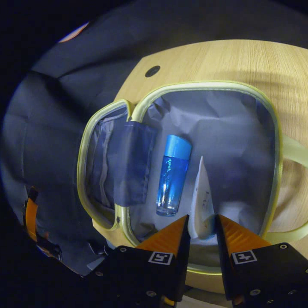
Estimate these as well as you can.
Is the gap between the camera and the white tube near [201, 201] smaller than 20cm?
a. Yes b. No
a. Yes
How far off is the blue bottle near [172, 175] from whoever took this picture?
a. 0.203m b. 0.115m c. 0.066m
a. 0.203m
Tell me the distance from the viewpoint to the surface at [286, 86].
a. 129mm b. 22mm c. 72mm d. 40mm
a. 129mm
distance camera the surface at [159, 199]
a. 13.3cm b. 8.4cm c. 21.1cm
c. 21.1cm
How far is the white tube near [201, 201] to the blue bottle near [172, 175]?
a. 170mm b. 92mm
b. 92mm
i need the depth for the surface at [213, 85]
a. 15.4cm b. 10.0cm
a. 15.4cm
